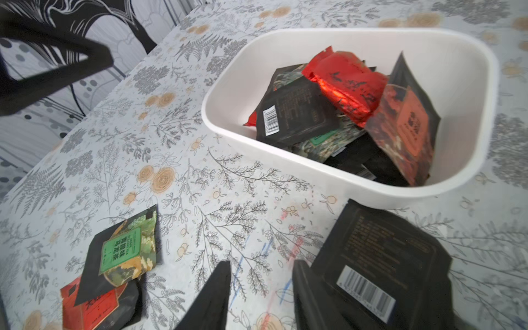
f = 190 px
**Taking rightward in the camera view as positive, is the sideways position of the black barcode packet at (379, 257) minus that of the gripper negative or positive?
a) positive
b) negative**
a

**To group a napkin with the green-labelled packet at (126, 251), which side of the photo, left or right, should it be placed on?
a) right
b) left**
b

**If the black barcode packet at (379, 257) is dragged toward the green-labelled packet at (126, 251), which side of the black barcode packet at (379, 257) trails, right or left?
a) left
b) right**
b

